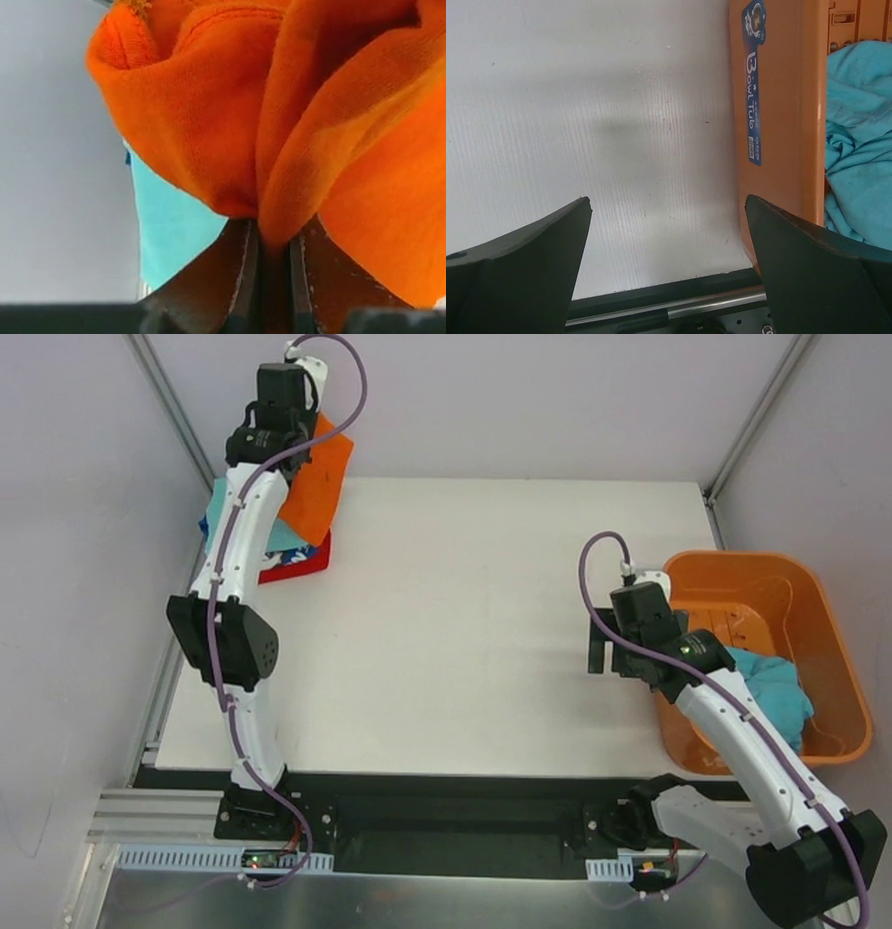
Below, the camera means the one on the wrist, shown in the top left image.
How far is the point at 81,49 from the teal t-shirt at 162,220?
16.3 cm
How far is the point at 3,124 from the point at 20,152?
2.4 cm
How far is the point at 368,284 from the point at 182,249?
32.2 cm
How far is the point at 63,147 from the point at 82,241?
8.0 cm
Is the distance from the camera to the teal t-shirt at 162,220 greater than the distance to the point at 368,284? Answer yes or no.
yes
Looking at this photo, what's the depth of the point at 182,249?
39.9 cm
